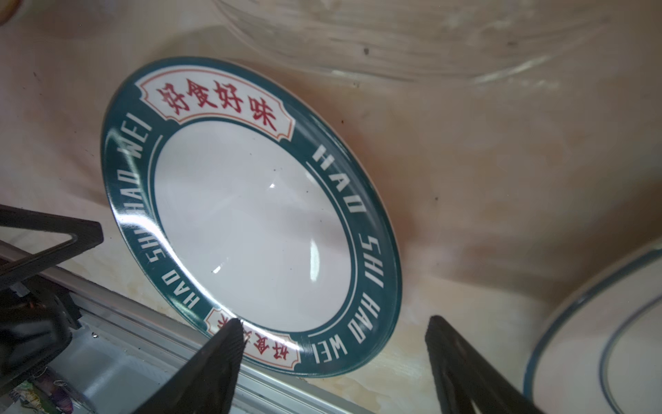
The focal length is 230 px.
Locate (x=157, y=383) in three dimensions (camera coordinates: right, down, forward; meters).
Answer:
(-0.248, 0.242, 0.323)

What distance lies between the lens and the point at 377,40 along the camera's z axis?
0.265 feet

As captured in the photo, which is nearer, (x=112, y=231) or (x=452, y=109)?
(x=452, y=109)

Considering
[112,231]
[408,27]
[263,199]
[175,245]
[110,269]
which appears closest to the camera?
[408,27]

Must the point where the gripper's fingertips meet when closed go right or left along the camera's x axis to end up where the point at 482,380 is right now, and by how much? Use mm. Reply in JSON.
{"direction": "right", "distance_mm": 41}

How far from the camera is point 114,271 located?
0.746ft

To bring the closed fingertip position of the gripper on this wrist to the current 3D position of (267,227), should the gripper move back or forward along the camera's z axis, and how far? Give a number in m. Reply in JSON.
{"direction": "forward", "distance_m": 0.036}

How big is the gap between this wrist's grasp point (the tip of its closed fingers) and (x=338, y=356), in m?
0.059

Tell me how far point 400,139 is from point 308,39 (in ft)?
0.166

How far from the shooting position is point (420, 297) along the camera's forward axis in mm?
121

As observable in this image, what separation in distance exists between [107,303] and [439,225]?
0.366 m

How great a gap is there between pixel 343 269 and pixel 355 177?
54mm

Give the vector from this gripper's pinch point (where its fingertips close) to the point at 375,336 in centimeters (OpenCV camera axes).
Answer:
(2.2, 1.5, 2.4)

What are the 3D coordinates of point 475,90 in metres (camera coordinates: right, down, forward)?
(0.047, -0.034, 0.077)

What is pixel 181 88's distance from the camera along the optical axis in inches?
3.94

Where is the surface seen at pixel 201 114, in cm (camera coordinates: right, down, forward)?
(-6.2, -3.7, 10.8)

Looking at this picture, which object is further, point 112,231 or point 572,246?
point 112,231

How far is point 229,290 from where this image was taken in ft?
0.550

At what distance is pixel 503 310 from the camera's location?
0.351 ft

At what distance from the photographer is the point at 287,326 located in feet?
0.517

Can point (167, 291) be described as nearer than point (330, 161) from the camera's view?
No

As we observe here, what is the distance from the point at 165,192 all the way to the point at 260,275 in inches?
2.97

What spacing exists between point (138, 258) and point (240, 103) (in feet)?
0.471

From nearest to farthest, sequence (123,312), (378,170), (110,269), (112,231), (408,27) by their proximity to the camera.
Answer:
(408,27) → (378,170) → (112,231) → (110,269) → (123,312)

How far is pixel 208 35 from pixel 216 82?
2.6 centimetres

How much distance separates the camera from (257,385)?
0.744 ft

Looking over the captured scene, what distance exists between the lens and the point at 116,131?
0.123 m
